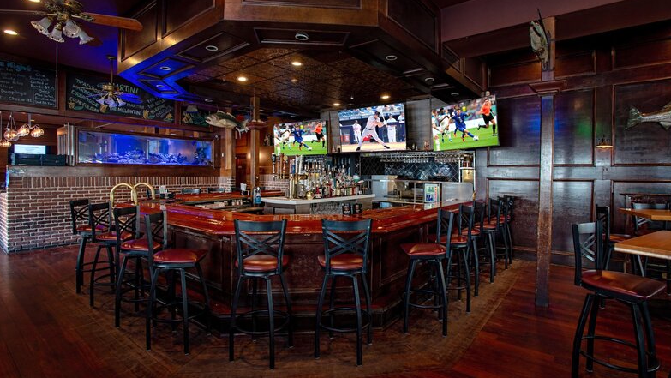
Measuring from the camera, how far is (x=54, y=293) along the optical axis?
3.87 metres

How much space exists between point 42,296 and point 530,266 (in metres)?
6.55

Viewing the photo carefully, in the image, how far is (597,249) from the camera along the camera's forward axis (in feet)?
7.75

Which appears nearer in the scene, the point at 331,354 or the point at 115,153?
the point at 331,354

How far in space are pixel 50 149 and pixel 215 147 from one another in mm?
8345

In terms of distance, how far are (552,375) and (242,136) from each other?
36.9ft

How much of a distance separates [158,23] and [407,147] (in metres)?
4.45

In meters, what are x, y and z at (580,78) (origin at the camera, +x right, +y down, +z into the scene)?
(3.73, -1.68, 5.05)

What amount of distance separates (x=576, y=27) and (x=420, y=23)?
1784 mm

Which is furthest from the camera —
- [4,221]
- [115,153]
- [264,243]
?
[115,153]

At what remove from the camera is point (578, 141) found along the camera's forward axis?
5.09m

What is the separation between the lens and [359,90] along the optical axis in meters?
5.61

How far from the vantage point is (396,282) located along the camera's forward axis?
3.50 metres

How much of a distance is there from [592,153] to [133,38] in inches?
259

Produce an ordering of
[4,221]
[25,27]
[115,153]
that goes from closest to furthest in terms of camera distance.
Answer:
[25,27] < [4,221] < [115,153]

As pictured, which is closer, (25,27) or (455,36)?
(455,36)

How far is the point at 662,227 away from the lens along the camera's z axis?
387 cm

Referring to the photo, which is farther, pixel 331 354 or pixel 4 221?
pixel 4 221

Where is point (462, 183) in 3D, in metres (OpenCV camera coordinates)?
(2.34, -0.09, 6.13)

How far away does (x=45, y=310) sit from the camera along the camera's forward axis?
3.39 m

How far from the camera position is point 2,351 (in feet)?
8.59

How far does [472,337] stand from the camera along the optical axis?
293 cm

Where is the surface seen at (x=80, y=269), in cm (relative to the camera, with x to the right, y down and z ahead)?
(-304, 96, 397)
